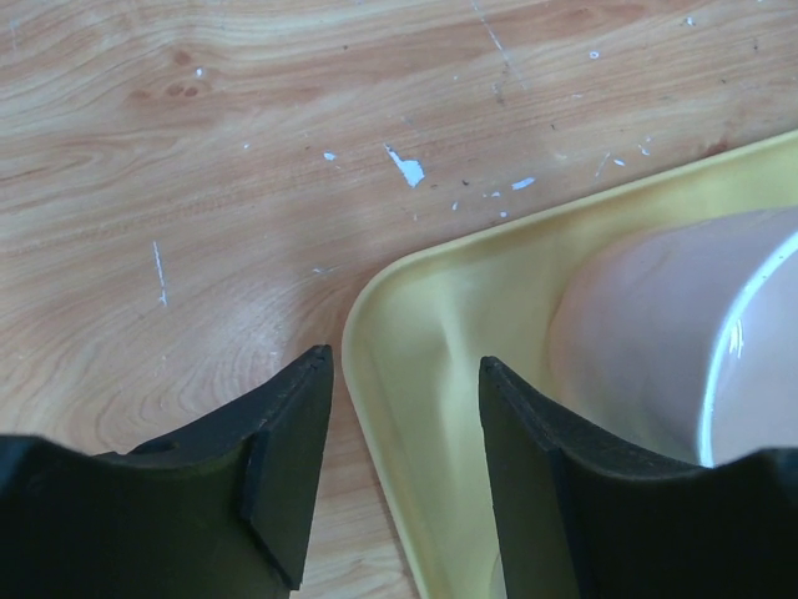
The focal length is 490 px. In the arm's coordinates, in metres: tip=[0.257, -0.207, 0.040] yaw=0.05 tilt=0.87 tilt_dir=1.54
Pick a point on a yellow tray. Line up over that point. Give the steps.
Yellow tray: at (461, 300)
Where the gripper would land: (398, 355)
Offset right in the image ≈ 0.023 m
Offset up in the image ≈ 0.020 m
Image right, in the arm's axes = (cos(yaw), sin(yaw)) = (cos(0.05), sin(0.05)) = (0.999, 0.050)
Image up, in the arm's axes = (-sin(yaw), cos(yaw)) = (-0.050, 0.999)
Move = offset right × image right + offset up × image up = 0.023 × (0.999, 0.050) + 0.020 × (-0.050, 0.999) = (0.022, 0.021) m
Target = tip + move = (0.257, -0.207) + (0.022, 0.021) = (0.279, -0.186) m
Distance to move = √(0.022² + 0.021²) = 0.030 m
Lined up to begin with (within 0.02 m)? 0.030 ≥ 0.02, so no
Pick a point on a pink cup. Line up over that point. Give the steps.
Pink cup: at (661, 337)
Where the gripper would land: (398, 355)
Offset right in the image ≈ 0.054 m
Offset up in the image ≈ 0.012 m
Image right, in the arm's axes = (cos(yaw), sin(yaw)) = (cos(0.05), sin(0.05)) = (0.999, 0.050)
Image up, in the arm's axes = (-sin(yaw), cos(yaw)) = (-0.050, 0.999)
Move = offset right × image right + offset up × image up = 0.054 × (0.999, 0.050) + 0.012 × (-0.050, 0.999) = (0.053, 0.015) m
Target = tip + move = (0.257, -0.207) + (0.053, 0.015) = (0.310, -0.192) m
Distance to move = √(0.053² + 0.015²) = 0.055 m
Lined up to begin with (within 0.02 m)? 0.055 ≥ 0.02, so no
